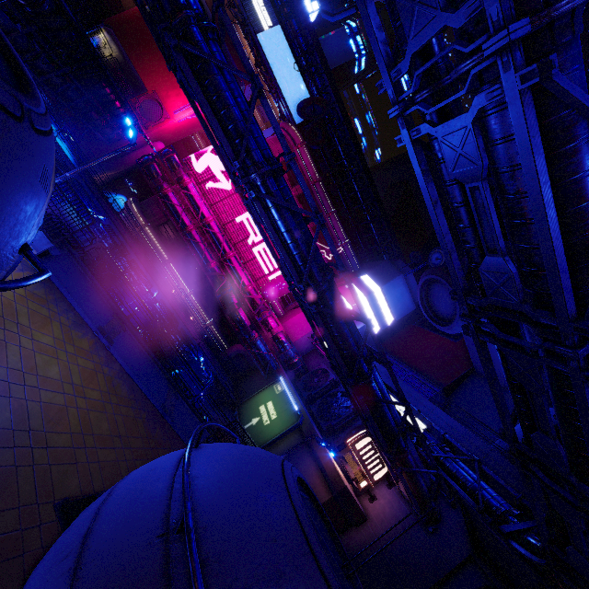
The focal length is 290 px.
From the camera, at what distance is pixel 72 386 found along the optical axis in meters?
9.76

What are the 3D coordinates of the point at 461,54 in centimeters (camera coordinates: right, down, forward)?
(264, -379, 466)

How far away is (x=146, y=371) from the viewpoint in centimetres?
1570

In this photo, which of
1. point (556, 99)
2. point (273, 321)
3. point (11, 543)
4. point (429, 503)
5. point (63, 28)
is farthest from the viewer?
point (273, 321)

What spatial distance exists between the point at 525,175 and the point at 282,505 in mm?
7169

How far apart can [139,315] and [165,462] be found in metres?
37.3

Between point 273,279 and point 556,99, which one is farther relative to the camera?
point 273,279

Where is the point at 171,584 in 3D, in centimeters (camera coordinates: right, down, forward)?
(-185, 438, 445)

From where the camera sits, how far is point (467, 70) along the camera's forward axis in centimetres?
456

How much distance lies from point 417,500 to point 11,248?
21781 millimetres

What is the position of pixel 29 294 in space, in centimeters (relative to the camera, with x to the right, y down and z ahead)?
(-930, -2, 1035)

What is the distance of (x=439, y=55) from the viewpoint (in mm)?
4520

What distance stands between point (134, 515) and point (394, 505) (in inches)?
738

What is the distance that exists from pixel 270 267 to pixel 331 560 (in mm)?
36515

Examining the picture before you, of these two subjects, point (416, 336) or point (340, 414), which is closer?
point (340, 414)

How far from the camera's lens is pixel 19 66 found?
498 centimetres

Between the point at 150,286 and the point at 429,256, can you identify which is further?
the point at 429,256

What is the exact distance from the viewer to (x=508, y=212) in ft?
17.8

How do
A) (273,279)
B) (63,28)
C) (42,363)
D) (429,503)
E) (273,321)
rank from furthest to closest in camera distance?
(273,279), (273,321), (63,28), (429,503), (42,363)

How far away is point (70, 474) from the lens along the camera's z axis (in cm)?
786

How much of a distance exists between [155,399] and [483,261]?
50.0 ft

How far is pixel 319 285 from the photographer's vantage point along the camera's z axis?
475 inches

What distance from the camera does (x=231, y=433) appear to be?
935 cm
